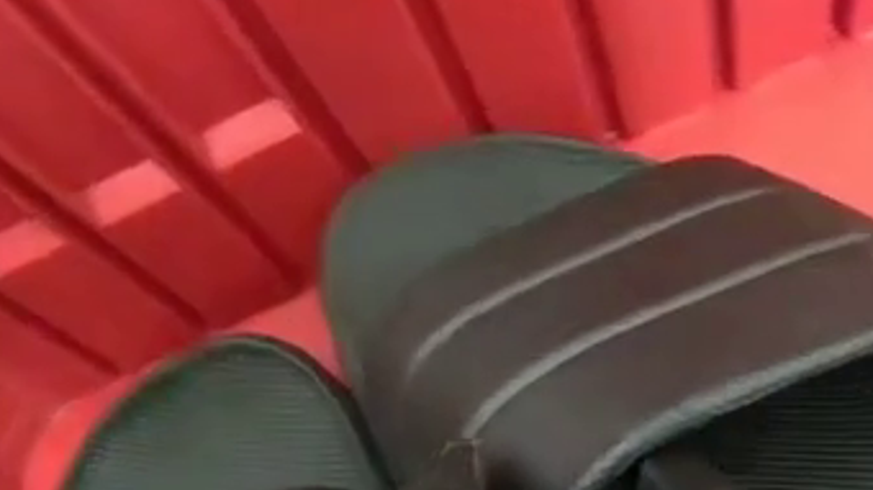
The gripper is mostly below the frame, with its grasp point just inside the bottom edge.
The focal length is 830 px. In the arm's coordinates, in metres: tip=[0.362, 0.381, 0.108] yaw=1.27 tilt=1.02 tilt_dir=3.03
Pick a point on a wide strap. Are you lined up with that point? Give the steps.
Wide strap: at (699, 286)
Spot straight below the gripper: (562, 479)
Error right in the image ≈ 0.022 m
Error up in the image ≈ 0.025 m
Image right, in the arm's axes = (cos(yaw), sin(yaw)) = (cos(1.27), sin(1.27)) = (0.296, 0.955)
Image up, in the arm's axes = (-sin(yaw), cos(yaw)) = (-0.955, 0.296)
Move = error right × image right + error up × image up = 0.022 × (0.296, 0.955) + 0.025 × (-0.955, 0.296) = (-0.017, 0.028) m
New position = tip + move = (0.362, 0.381) + (-0.017, 0.028) = (0.345, 0.409) m
Length of the move = √((-0.017)² + 0.028²) = 0.033 m
Lined up (within 0.02 m)? 0.033 ≥ 0.02, so no
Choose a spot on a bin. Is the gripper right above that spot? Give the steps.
Bin: at (44, 83)
Spot straight below the gripper: (562, 479)
Error right in the image ≈ -0.093 m
Error up in the image ≈ 0.088 m
Image right, in the arm's axes = (cos(yaw), sin(yaw)) = (cos(1.27), sin(1.27)) = (0.296, 0.955)
Image up, in the arm's axes = (-sin(yaw), cos(yaw)) = (-0.955, 0.296)
Move = error right × image right + error up × image up = -0.093 × (0.296, 0.955) + 0.088 × (-0.955, 0.296) = (-0.112, -0.063) m
New position = tip + move = (0.362, 0.381) + (-0.112, -0.063) = (0.250, 0.318) m
Length of the move = √((-0.112)² + (-0.063)²) = 0.129 m
Lined up (within 0.02 m)? 0.129 ≥ 0.02, so no
